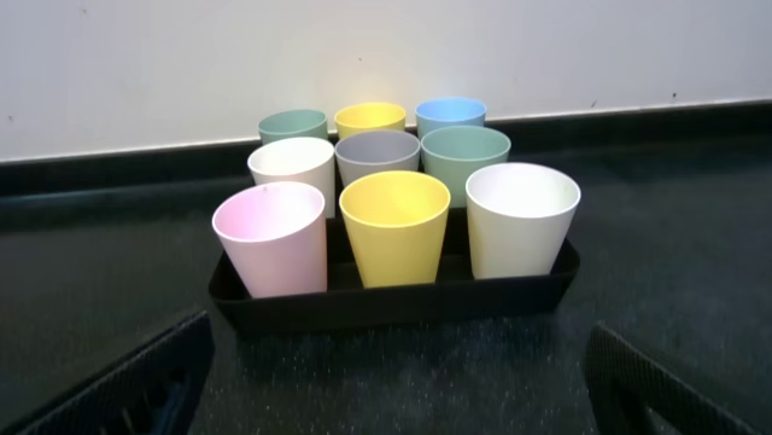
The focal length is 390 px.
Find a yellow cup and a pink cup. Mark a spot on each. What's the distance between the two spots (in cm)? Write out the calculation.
Yellow cup: at (395, 201), depth ≈ 31.2 cm
Pink cup: at (269, 218), depth ≈ 30.0 cm
Gap in the image plane ≈ 9.8 cm
Depth gap = 31.2 - 30.0 = 1.2 cm
Total distance = √(gap in the image plane² + depth gap²) = √(9.8² + 1.2²) = 9.9 cm
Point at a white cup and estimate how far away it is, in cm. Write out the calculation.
Location: (524, 197)
Edge pixels: (521, 163), (528, 274)
Span in pixels = √((528 - 521)² + (274 - 163)²) = 111 px
True span ≈ 8.4 cm
Distance = focal length × true span / span in pixels = 390 × 8.4 / 111 = 29.5 cm
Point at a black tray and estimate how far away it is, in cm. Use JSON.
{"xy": [460, 297], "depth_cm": 27.5}
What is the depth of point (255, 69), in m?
0.442
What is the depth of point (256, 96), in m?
0.458
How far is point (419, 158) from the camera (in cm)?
36.1
